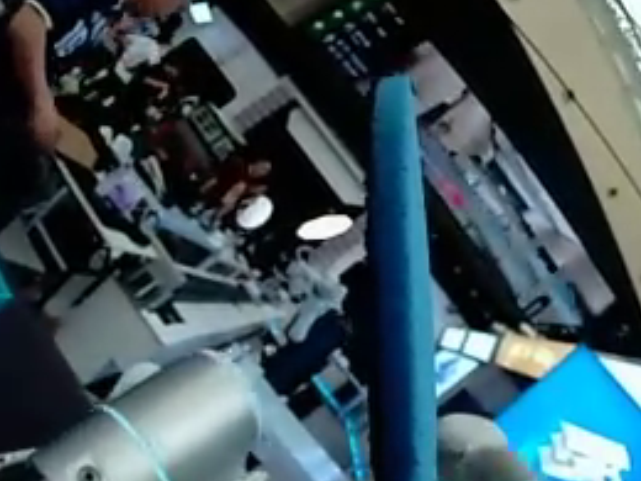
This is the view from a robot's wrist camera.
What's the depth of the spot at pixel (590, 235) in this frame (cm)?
Approximately 569.7 cm.

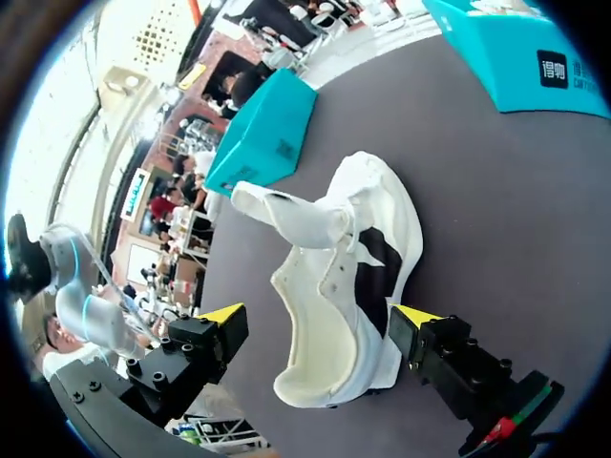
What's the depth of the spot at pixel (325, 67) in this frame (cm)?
Approximately 249.5 cm.

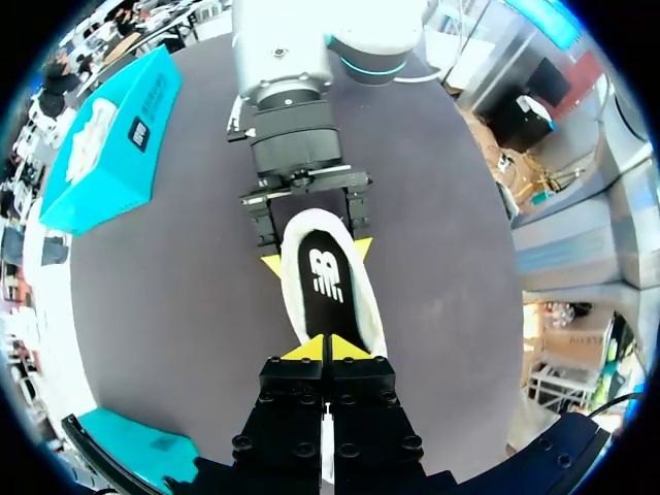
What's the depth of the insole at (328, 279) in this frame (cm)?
Approximately 23.5 cm.

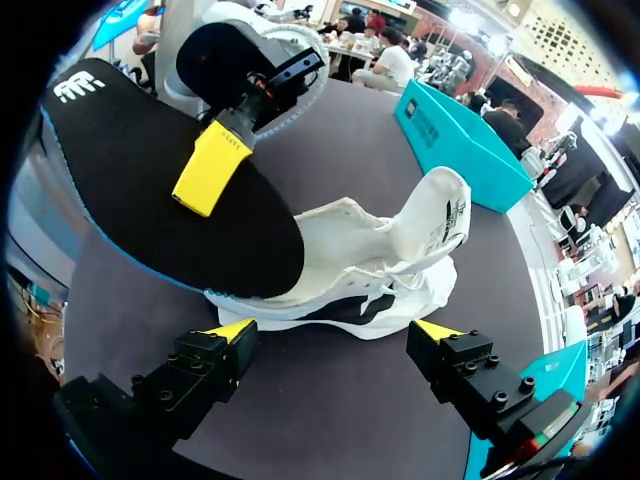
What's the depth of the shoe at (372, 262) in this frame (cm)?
Approximately 18.6 cm.

